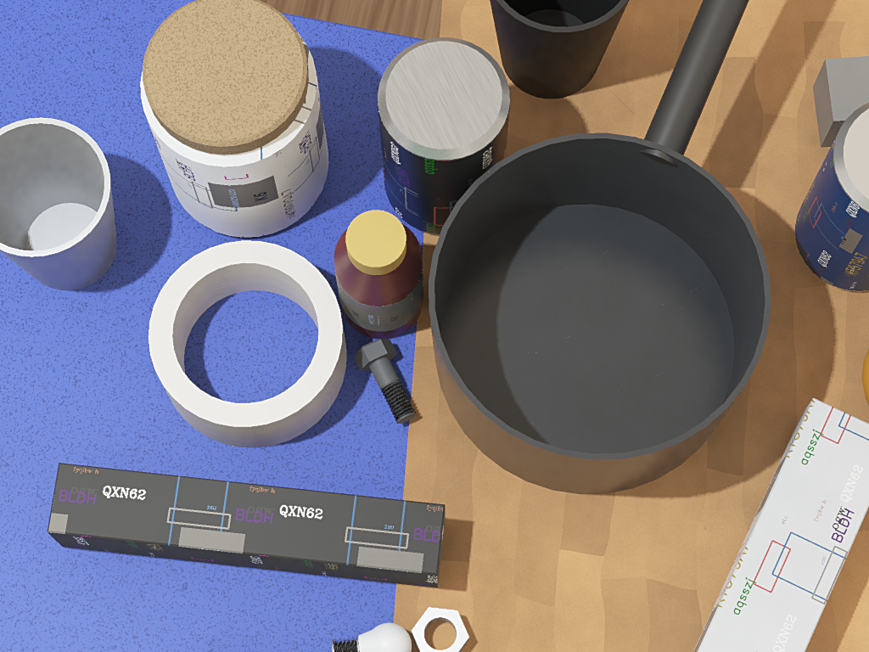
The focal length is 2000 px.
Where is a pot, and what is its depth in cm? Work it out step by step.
Position in the image: (602, 295)
Edge pixels: (431, 263), (758, 239)
Size in the image = √((758 - 431)² + (263 - 239)²) = 328 px
Actual size ≈ 16.4 cm
Distance from the camera = focal length × actual size / size in the image = 2000 × 16.4 / 328 = 100.0 cm
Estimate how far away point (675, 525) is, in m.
1.05
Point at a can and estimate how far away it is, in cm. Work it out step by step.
Position in the image: (440, 126)
Edge pixels: (380, 136), (507, 136)
Size in the image = 507 - 380 = 127 px
Actual size ≈ 6.3 cm
Distance from the camera = focal length × actual size / size in the image = 2000 × 6.3 / 127 = 99.2 cm
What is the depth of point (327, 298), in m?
1.04
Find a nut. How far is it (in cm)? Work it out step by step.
Position in the image: (440, 616)
Edge pixels: (412, 629), (465, 629)
Size in the image = 465 - 412 = 53 px
Actual size ≈ 2.7 cm
Distance from the camera = focal length × actual size / size in the image = 2000 × 2.7 / 53 = 101.9 cm
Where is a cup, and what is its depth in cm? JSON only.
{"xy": [55, 203], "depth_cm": 110.2}
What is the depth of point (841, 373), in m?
1.08
